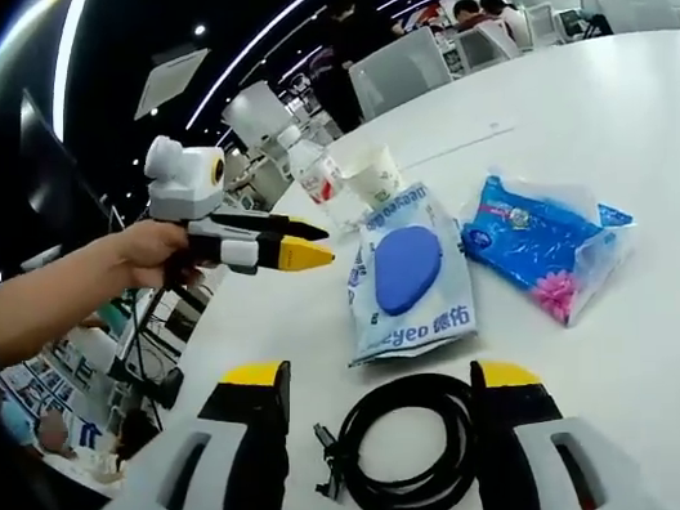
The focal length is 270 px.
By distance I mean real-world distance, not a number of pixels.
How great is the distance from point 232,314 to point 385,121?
29.90 inches

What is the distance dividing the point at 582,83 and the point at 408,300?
545 mm

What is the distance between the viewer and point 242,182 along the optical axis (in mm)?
4080

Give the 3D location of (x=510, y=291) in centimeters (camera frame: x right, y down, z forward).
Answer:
(13.3, 3.1, 18.2)

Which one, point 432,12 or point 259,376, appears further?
point 432,12

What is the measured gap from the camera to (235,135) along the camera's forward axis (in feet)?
17.604

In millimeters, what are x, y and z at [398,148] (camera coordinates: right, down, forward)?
(127, -236, 562)

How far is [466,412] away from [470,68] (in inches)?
84.07

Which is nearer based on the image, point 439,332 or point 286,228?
point 439,332

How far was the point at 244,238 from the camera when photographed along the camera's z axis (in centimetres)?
22.6

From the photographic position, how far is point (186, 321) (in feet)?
5.456

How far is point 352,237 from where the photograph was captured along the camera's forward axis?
0.405 meters

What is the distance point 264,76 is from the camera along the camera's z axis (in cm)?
486.1

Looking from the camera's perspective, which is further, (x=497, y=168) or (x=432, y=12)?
(x=432, y=12)

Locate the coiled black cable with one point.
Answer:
(406, 446)

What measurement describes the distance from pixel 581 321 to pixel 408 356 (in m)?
0.132

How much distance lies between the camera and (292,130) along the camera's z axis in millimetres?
350

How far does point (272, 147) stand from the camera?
318.0cm
